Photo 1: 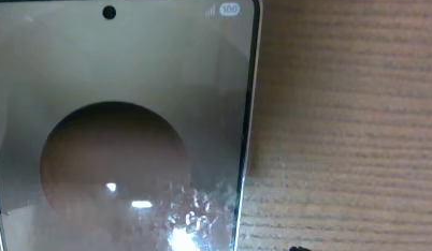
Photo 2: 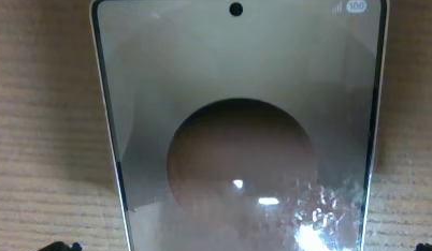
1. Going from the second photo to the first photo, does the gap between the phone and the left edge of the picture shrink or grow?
Shrink.
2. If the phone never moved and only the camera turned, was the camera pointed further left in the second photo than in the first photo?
Yes.
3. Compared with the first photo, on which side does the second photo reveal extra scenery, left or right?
Left.
